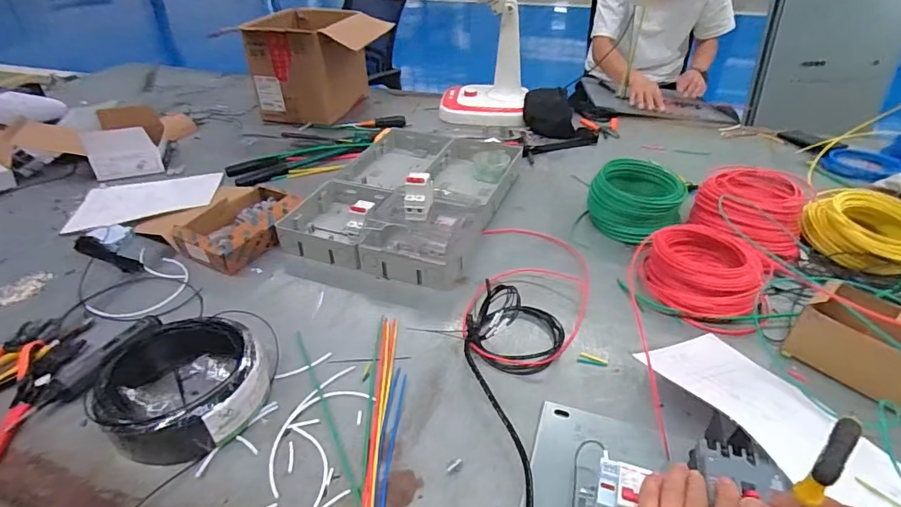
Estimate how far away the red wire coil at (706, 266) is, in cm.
83.4
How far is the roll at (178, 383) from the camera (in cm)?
63.9
